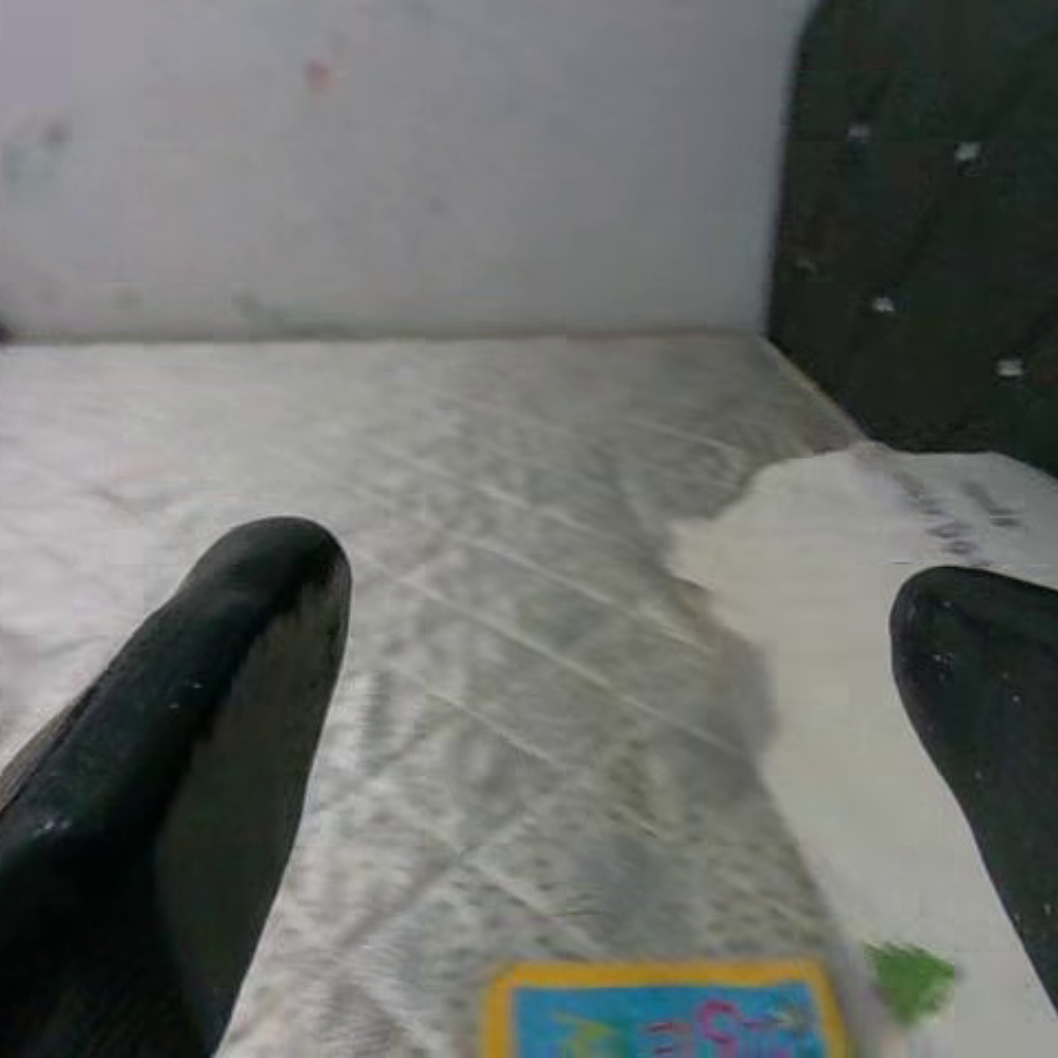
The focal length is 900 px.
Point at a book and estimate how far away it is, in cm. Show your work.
Pixel: (666, 1015)
Endpoints: (481, 1008), (840, 1008)
Size in pixels = 840 - 481 = 359 px
Real size ≈ 19.1 cm
Distance from the camera = focal length × real size / size in pixels = 900 × 19.1 / 359 = 47.9 cm
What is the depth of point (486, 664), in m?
0.726
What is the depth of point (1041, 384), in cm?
78.6
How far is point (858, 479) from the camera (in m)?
0.696
